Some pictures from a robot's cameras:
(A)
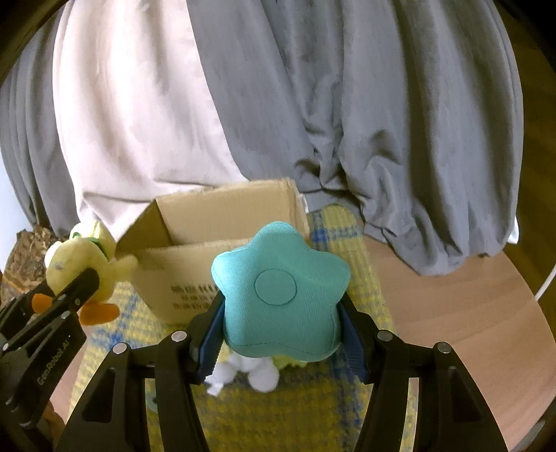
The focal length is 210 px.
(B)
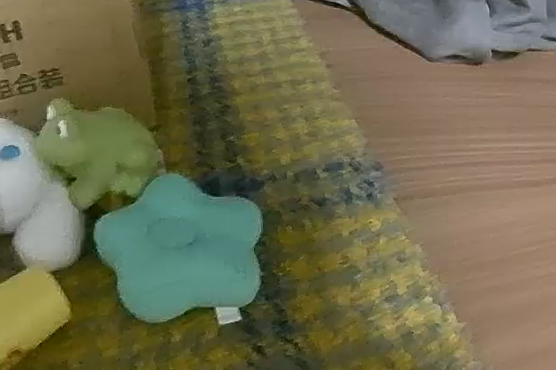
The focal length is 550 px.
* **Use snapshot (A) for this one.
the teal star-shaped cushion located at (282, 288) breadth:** 6 cm
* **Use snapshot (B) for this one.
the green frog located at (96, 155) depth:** 26 cm
